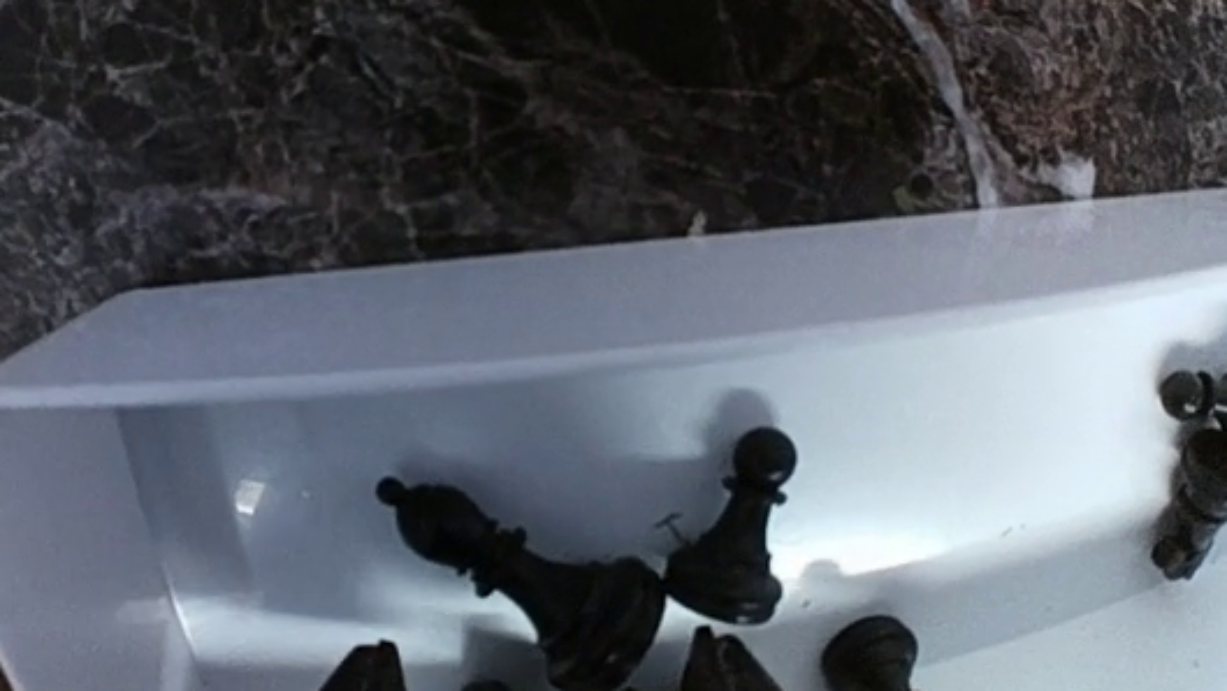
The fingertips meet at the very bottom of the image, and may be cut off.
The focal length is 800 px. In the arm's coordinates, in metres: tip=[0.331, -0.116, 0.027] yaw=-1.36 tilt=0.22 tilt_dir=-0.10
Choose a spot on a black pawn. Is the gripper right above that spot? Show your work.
Black pawn: pixel (720, 576)
Where the gripper would land: (546, 671)
Gap right in the image ~ 0.023 m
Gap up in the image ~ 0.012 m
Image right, in the arm's axes = (cos(yaw), sin(yaw)) = (cos(-1.36), sin(-1.36)) = (0.209, -0.978)
Image up, in the arm's axes = (-sin(yaw), cos(yaw)) = (0.978, 0.209)
Move = gap right * image right + gap up * image up = 0.023 * (0.209, -0.978) + 0.012 * (0.978, 0.209) = (0.017, -0.020) m
New position = tip + move = (0.331, -0.116) + (0.017, -0.020) = (0.348, -0.136) m
Length of the move = sqrt(0.017**2 + (-0.020)**2) = 0.026 m
Lined up (within 0.02 m)? 0.026 >= 0.02, so no
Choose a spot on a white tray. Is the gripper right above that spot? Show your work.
White tray: pixel (172, 543)
Where the gripper would land: (546, 671)
Gap right in the image ~ -0.050 m
Gap up in the image ~ 0.015 m
Image right, in the arm's axes = (cos(yaw), sin(yaw)) = (cos(-1.36), sin(-1.36)) = (0.209, -0.978)
Image up, in the arm's axes = (-sin(yaw), cos(yaw)) = (0.978, 0.209)
Move = gap right * image right + gap up * image up = -0.050 * (0.209, -0.978) + 0.015 * (0.978, 0.209) = (0.004, 0.052) m
New position = tip + move = (0.331, -0.116) + (0.004, 0.052) = (0.335, -0.064) m
Length of the move = sqrt(0.004**2 + 0.052**2) = 0.052 m
Lined up (within 0.02 m)? 0.052 >= 0.02, so no
